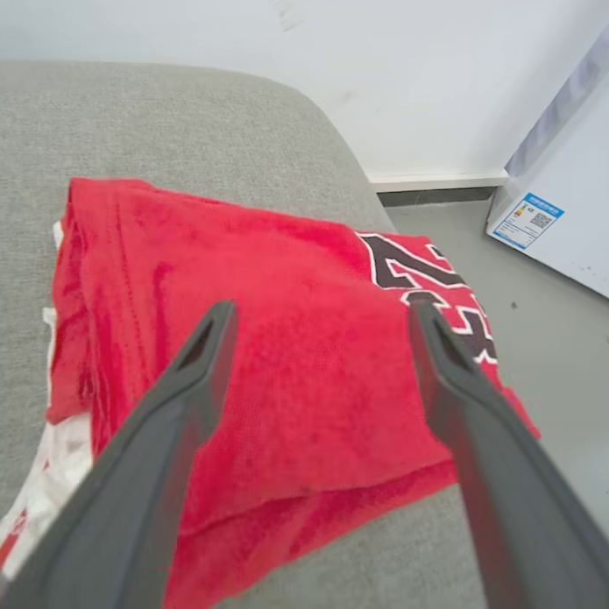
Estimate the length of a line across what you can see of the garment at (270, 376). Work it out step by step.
Real span ≈ 16.0 cm
Edge pixels: (177, 193), (349, 531)
Apparent span = √((349 - 177)² + (531 - 193)²) = 379 px
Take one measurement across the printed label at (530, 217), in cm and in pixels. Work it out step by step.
Real span ≈ 9.9 cm
Edge pixels: (507, 241), (546, 201)
Apparent span = √((546 - 507)² + (241 - 201)²) = 56 px
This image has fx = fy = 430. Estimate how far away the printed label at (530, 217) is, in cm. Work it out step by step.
Distance = focal length · real span / apparent span = 430 · 9.9 / 56 = 76.0 cm
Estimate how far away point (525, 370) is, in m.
0.718
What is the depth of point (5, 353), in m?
0.169
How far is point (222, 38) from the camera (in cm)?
48.9
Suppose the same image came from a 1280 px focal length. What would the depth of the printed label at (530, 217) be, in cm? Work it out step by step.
Distance = focal length · real span / apparent span = 1280 · 9.9 / 56 = 226.3 cm
